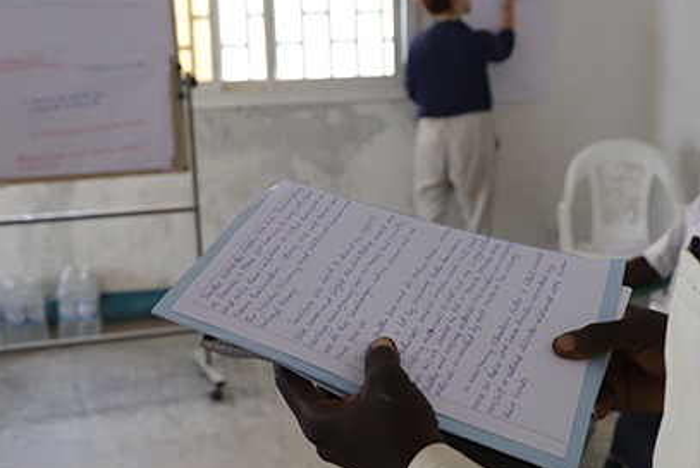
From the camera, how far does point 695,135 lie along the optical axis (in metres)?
4.18

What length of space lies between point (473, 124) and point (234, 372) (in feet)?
4.85

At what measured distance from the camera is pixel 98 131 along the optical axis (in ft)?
11.2

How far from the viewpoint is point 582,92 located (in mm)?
4583

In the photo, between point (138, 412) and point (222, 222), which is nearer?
point (138, 412)

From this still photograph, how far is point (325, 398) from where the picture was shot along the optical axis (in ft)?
2.38

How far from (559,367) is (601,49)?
4.06 meters

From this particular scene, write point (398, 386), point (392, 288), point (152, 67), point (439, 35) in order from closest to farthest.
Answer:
point (398, 386) < point (392, 288) < point (152, 67) < point (439, 35)

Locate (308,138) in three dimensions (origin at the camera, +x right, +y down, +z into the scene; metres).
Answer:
(-0.18, -0.43, 4.48)

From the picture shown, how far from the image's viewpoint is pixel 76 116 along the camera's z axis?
339cm

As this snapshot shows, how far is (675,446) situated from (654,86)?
427 cm

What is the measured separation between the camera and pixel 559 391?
73cm

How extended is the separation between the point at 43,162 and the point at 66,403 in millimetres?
879

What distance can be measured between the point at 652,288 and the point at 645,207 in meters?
1.56

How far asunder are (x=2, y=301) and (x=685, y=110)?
10.2ft

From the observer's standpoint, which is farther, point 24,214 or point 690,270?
point 24,214

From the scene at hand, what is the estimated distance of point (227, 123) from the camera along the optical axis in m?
4.42

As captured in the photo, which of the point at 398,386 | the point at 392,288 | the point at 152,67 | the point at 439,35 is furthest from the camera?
the point at 439,35

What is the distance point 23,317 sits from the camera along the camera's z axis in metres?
4.30

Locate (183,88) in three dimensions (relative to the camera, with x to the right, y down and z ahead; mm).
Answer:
(-630, -553, 3803)

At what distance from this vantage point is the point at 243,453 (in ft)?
10.2

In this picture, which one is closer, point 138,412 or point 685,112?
point 138,412

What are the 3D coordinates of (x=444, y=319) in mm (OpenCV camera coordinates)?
(76, 68, 771)
